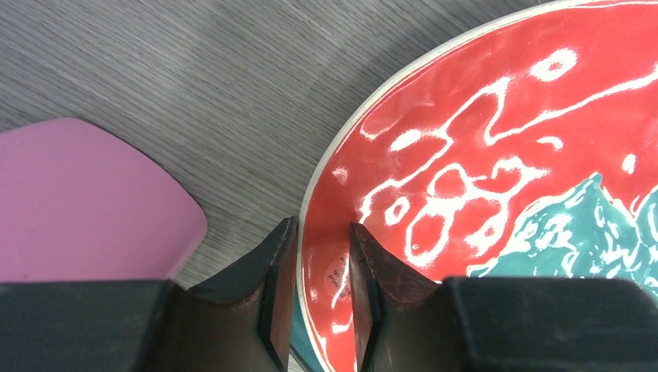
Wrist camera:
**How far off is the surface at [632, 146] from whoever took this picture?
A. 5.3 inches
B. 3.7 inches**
A. 5.3 inches

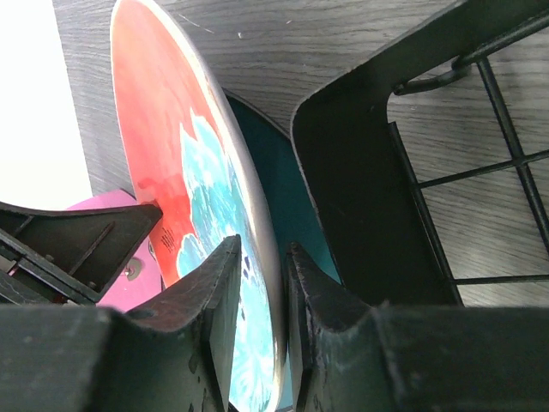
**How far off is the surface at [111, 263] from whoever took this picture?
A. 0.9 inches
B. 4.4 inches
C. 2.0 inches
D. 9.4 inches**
D. 9.4 inches

